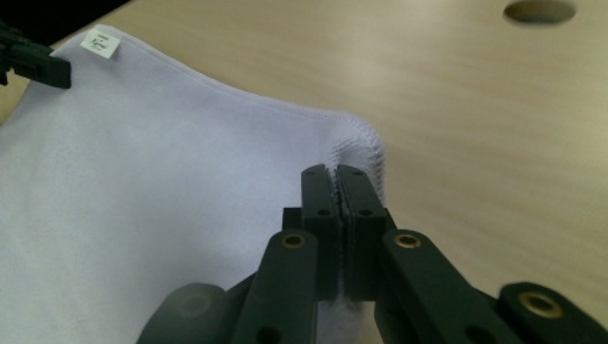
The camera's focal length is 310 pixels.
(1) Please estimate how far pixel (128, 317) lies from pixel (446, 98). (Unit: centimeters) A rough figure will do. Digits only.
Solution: 23
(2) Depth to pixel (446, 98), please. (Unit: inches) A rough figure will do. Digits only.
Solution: 8
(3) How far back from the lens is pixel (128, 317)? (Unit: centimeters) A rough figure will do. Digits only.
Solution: 16
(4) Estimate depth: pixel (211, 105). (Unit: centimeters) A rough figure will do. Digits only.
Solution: 22
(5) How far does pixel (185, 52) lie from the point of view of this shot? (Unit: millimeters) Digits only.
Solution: 344
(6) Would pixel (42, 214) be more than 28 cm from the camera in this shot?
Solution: no
